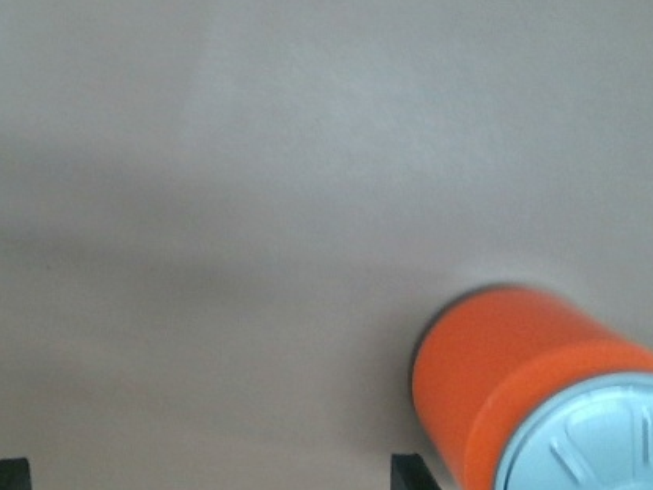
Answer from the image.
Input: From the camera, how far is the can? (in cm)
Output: 38.4 cm
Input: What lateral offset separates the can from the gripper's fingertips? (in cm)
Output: Right: 21.2 cm
